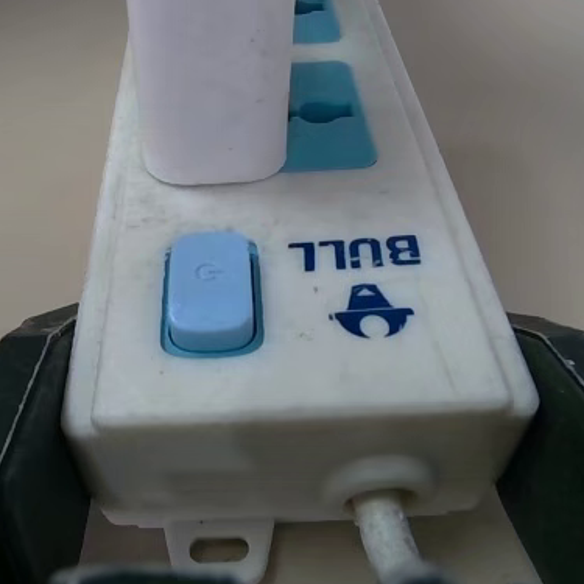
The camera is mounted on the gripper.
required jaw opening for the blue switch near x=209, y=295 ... 0.012 m
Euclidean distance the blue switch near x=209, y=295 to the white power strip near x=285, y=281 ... 0.011 m
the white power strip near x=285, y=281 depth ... 0.080 m
